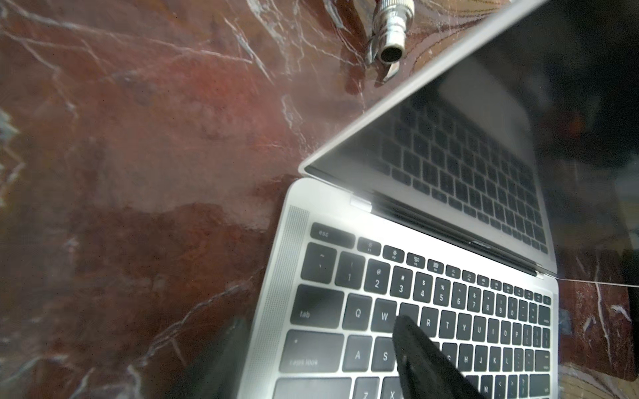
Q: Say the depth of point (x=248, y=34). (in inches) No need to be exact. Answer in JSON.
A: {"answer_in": 4}
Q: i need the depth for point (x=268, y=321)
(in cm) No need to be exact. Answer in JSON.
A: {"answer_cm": 10}
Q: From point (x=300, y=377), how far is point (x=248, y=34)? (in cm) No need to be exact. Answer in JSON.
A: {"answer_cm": 16}
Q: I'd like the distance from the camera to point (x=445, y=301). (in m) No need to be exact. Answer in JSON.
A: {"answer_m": 0.15}
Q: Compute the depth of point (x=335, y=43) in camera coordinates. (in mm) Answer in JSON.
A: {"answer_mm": 136}
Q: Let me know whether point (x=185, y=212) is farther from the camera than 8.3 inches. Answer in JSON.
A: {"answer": false}
